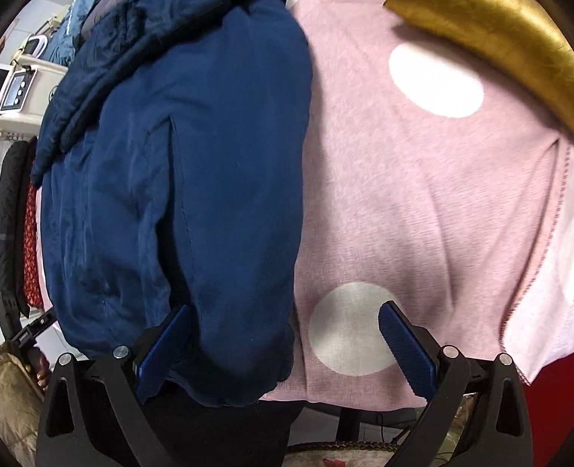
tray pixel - not found
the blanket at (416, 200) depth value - 5.2 inches
